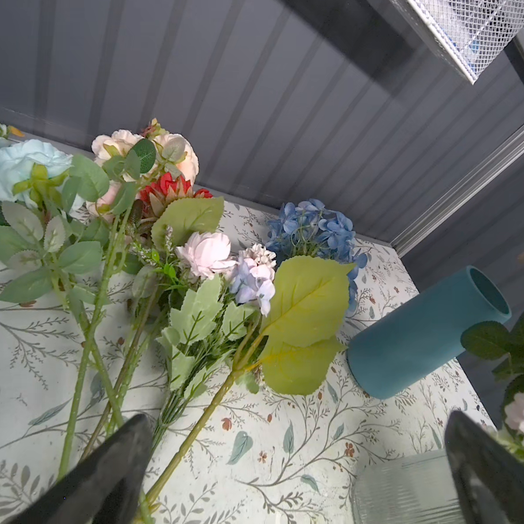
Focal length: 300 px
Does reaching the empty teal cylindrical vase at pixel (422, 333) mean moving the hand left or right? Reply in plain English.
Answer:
With respect to the fingers, the empty teal cylindrical vase at pixel (422, 333) is located on the right.
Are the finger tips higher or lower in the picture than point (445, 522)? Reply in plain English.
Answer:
The finger tips are higher in the picture.
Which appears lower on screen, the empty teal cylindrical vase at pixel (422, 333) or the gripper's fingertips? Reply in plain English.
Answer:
The gripper's fingertips are lower in the photo.
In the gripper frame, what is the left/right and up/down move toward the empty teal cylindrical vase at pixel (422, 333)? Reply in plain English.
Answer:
The sideways and vertical offset from the gripper's axis to the empty teal cylindrical vase at pixel (422, 333) is 16.3 centimetres right and 15.9 centimetres down.
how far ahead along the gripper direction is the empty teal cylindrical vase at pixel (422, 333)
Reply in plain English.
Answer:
Along the tool axis, the empty teal cylindrical vase at pixel (422, 333) sits beyond the tool tip by 23.3 centimetres.
